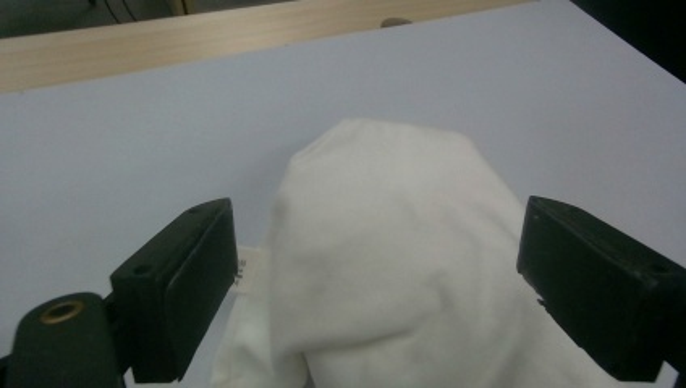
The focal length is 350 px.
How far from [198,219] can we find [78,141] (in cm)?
21.2

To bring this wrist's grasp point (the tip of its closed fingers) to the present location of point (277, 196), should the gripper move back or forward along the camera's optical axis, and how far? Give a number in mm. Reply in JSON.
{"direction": "forward", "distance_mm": 116}

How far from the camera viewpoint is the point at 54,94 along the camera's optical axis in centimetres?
25.0

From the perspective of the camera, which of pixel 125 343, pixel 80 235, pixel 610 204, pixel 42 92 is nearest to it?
pixel 125 343

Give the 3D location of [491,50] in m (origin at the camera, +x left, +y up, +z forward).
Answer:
(-0.156, 0.152, 0.369)

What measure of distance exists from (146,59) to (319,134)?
18.3cm

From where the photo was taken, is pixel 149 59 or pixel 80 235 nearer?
pixel 80 235

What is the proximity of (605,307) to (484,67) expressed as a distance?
0.335 meters

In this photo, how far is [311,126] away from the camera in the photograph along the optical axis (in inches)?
10.67

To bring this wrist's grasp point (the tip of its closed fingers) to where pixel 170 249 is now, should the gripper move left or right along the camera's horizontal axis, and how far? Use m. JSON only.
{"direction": "left", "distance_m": 0.044}

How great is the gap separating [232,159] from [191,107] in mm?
59

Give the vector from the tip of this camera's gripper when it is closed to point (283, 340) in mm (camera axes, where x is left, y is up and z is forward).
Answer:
(39, -65, 60)

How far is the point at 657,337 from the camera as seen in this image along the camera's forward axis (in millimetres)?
59

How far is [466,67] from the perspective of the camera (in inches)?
13.60

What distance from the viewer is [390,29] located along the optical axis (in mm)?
362

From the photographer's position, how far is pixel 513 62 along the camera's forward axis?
1.191ft

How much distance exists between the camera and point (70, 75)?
29.1 centimetres

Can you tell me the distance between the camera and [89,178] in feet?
0.719

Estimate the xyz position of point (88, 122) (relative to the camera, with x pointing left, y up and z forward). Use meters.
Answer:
(0.178, 0.050, 0.242)

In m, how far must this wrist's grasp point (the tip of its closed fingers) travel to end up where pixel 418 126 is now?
0.192

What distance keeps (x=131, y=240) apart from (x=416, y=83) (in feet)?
0.843

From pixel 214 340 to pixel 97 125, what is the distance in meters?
0.173

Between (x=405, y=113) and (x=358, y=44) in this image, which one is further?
(x=358, y=44)

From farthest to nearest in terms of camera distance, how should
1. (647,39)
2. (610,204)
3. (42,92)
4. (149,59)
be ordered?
(647,39) > (149,59) > (610,204) > (42,92)

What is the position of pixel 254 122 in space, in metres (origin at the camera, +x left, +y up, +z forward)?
(0.067, 0.054, 0.265)

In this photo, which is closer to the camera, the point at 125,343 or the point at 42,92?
the point at 125,343

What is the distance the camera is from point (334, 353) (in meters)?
0.173
